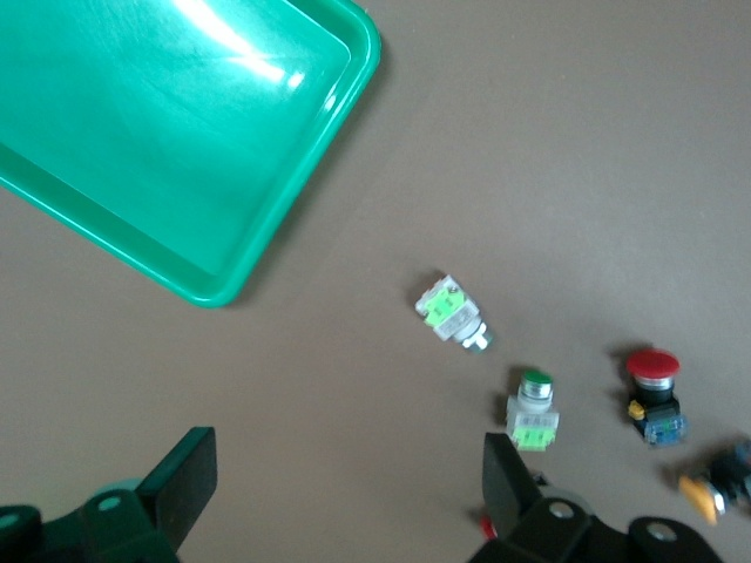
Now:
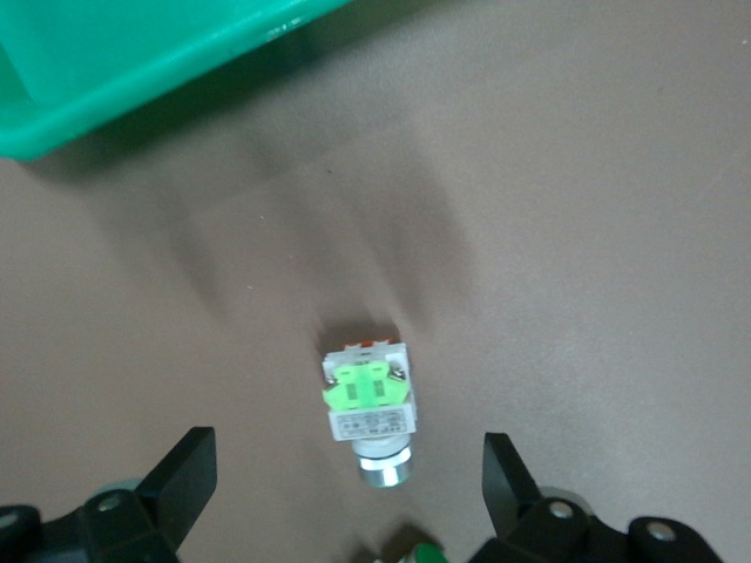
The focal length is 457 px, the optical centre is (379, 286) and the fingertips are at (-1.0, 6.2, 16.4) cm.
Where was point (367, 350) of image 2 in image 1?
[433, 289]
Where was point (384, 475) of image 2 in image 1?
[478, 344]
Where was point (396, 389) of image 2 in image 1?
[457, 297]
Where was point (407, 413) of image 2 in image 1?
[469, 305]
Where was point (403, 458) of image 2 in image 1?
[483, 328]
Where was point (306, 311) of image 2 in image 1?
[391, 291]
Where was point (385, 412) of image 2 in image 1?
[459, 311]
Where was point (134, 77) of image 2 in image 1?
[259, 238]
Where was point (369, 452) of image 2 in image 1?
[464, 336]
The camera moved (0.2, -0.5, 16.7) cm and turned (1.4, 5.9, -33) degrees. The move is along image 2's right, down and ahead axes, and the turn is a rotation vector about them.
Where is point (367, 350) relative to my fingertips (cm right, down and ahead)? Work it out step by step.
Same point in image 1: (433, 289)
Lens distortion: small
Corrected for the turn = (433, 289) rotated by (-1.4, -5.9, 33) degrees = (375, 315)
Shift in y = 315 - 350 = -35 px
Pixels from centre = 315 - 286 = 29 px
Depth = (focal length × move down - pixels from centre × move ahead) / shift = (457 × (-0.5) - 29 × 16.7) / (-35) = (-228.5 - 484.3) / (-35) = -712.8 / (-35) = 20.4 cm
Right of the camera = (x - centre x) × depth / focal length = (367 - 379) × 20.4 / 457 = -0.5 cm
Down from the camera = (y - centre y) × depth / focal length = (350 - 286) × 20.4 / 457 = 2.9 cm
Offset = (right, down, depth) - fingertips = (-0.5, 2.9, 20.4) - (-1.0, 6.2, 16.4) = (0.5, -3.3, 4.0) cm
Would closing now pinch that exact spot? no
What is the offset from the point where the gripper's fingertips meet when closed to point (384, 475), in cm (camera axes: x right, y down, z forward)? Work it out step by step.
Same point in image 1: (478, 344)
Lens distortion: small
Corrected for the turn = (478, 344) rotated by (-1.4, -5.9, 33) degrees = (383, 385)
Shift in y = 385 - 475 = -90 px
Pixels from centre = 385 - 286 = 99 px
Depth = (focal length × move down - pixels from centre × move ahead) / shift = (457 × (-0.5) - 99 × 16.7) / (-90) = (-228.5 - 1653.3) / (-90) = -1881.8 / (-90) = 20.9 cm
Right of the camera = (x - centre x) × depth / focal length = (384 - 379) × 20.9 / 457 = 0.2 cm
Down from the camera = (y - centre y) × depth / focal length = (475 - 286) × 20.9 / 457 = 8.6 cm
Offset = (right, down, depth) - fingertips = (0.2, 8.6, 20.9) - (-1.0, 6.2, 16.4) = (1.2, 2.4, 4.5) cm
Would closing now pinch that exact spot? no
